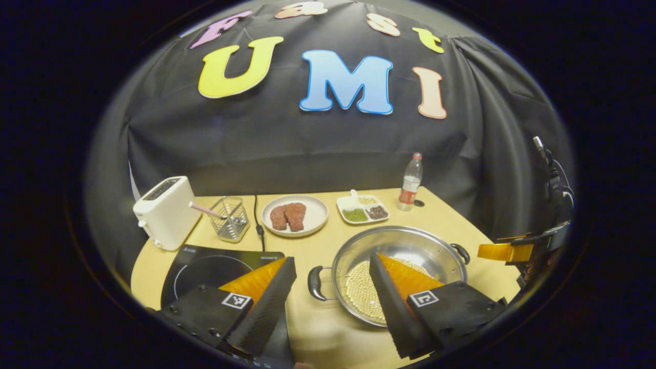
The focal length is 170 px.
(1) Need depth of the spot at pixel (390,294) from the camera. [centimetres] Leave out the unit.
Solution: 7.7
(2) What's the depth of the spot at pixel (285,142) in this frame? [centimetres] Leave out the unit.
Solution: 56.8
(3) From the camera's point of view, which is nearer: the spot at pixel (380,124) or the spot at pixel (238,240)?
Solution: spot at pixel (238,240)
(4) How far is the spot at pixel (461,245) from where the picture was taken? [centimetres] Leave out the unit.
Solution: 35.2
(5) So how far away from us is the spot at pixel (267,78) in this picture? [centimetres] Leave out the unit.
Solution: 43.2
(6) What distance separates the spot at pixel (326,306) from the camera? [centimetres] Leave out the unit.
Solution: 24.4
